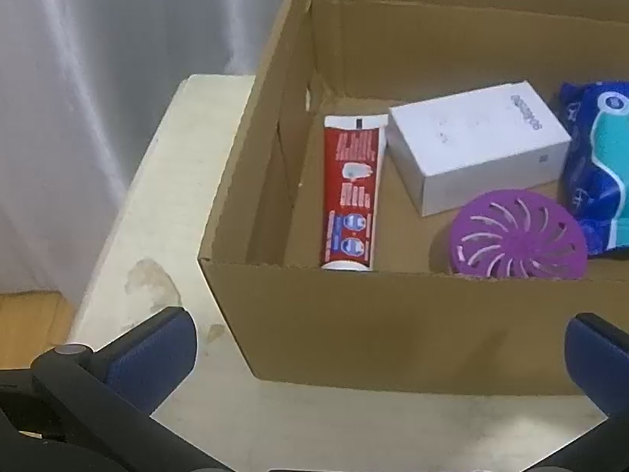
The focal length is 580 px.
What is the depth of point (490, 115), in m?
0.297
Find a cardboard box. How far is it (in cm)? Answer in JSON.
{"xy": [368, 36], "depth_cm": 32.4}
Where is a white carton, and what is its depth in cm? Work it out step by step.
Position in the image: (457, 148)
Opposite edges: (395, 165), (557, 121)
Apparent size = sqrt((557 - 395)^2 + (165 - 121)^2) = 168 px
Real size: about 8.9 cm
Distance = focal length * real size / apparent size = 580 * 8.9 / 168 = 30.7 cm
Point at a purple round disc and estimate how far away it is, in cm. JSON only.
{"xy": [509, 234], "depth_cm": 23.3}
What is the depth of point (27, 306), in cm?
69.9
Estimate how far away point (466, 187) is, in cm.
28.3
